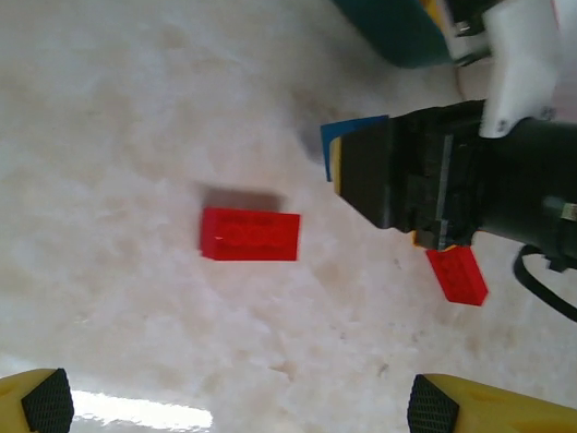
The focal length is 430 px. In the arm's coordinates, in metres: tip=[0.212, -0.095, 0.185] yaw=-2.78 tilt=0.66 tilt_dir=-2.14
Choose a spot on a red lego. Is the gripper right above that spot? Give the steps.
Red lego: at (236, 235)
Spot straight below the gripper: (77, 274)
Offset right in the image ≈ 0.090 m
Offset up in the image ≈ 0.020 m
Image right, in the arm's axes = (cos(yaw), sin(yaw)) = (cos(-2.78), sin(-2.78)) = (-0.935, -0.354)
Image up, in the arm's axes = (-sin(yaw), cos(yaw)) = (0.354, -0.935)
Move = offset right * image right + offset up * image up = 0.090 * (-0.935, -0.354) + 0.020 * (0.354, -0.935) = (-0.077, -0.051) m
Goal = tip + move = (0.212, -0.095) + (-0.077, -0.051) = (0.135, -0.146) m
Distance to move = sqrt((-0.077)^2 + (-0.051)^2) = 0.092 m
Lined up (within 0.02 m)? 0.092 >= 0.02, so no
